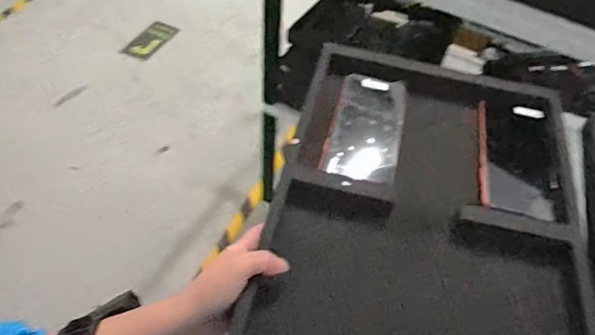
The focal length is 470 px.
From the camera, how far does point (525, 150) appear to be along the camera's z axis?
55.0 centimetres

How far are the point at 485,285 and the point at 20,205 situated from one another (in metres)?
1.643

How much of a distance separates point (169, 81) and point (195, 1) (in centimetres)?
55.9

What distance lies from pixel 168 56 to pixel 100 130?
51.9cm

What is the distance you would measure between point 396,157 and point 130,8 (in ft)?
7.248

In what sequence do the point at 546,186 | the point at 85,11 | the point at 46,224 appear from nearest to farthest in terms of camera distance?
the point at 546,186
the point at 46,224
the point at 85,11

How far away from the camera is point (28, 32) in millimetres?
2142

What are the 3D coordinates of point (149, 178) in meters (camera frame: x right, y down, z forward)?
(-0.549, 0.041, 1.760)

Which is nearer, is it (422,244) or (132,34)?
(422,244)

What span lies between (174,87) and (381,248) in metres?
1.804

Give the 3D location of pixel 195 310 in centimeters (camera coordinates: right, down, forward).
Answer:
(-8.4, 11.7, 38.9)

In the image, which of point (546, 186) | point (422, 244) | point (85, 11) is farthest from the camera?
point (85, 11)

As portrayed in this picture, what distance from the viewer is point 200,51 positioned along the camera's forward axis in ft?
7.297

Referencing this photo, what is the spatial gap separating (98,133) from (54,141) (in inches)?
6.29

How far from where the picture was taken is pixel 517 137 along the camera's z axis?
56.3cm

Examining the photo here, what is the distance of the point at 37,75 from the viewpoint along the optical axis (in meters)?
2.005

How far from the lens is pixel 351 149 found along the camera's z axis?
1.702 ft

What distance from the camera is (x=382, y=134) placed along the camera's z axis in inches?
21.43

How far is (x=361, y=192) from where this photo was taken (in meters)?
0.478

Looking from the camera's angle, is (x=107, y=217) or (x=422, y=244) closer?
(x=422, y=244)

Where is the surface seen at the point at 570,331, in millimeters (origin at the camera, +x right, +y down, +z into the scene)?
(239, 143, 415)

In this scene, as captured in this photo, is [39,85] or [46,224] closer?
[46,224]

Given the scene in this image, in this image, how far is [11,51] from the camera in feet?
6.743
